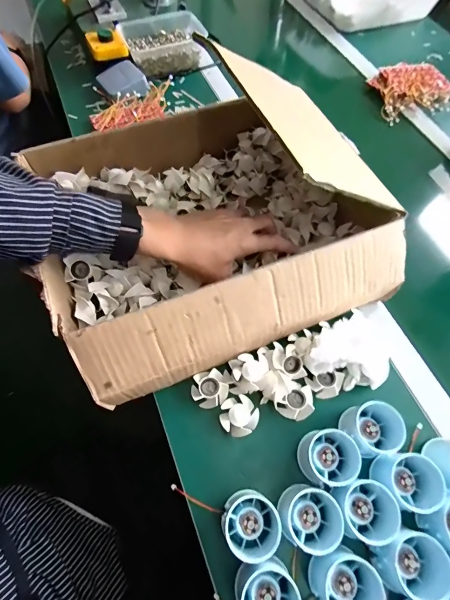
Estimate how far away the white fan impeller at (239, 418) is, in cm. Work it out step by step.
Opposite edges: (239, 394), (239, 437)
Real size: about 5.0 cm
Size in pixels = 437 - 394 = 43 px
Focal length: about 330 px
Depth = focal length * real size / size in pixels = 330 * 5.0 / 43 = 38.4 cm
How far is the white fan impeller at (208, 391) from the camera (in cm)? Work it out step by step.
Opposite edges: (211, 369), (211, 409)
Real size: about 4.8 cm
Size in pixels = 409 - 369 = 40 px
Depth = focal length * real size / size in pixels = 330 * 4.8 / 40 = 39.6 cm
